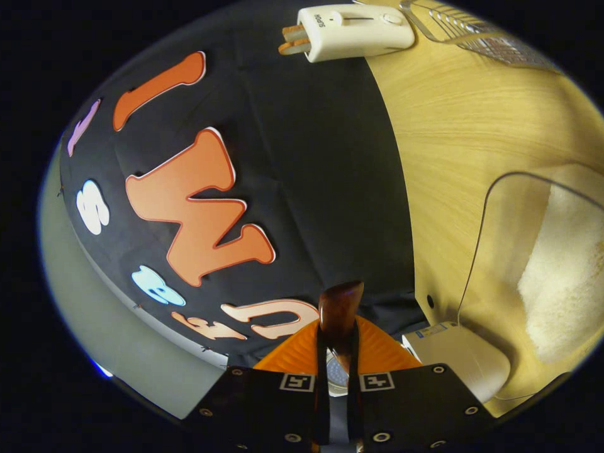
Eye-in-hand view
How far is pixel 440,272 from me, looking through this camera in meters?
~0.388 m.
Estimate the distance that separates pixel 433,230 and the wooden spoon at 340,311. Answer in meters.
~0.396 m.
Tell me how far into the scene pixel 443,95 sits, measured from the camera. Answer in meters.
~0.173 m.
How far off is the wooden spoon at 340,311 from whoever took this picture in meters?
~0.100 m.
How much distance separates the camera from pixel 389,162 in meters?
~0.400 m.
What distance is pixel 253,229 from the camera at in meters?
~0.415 m.
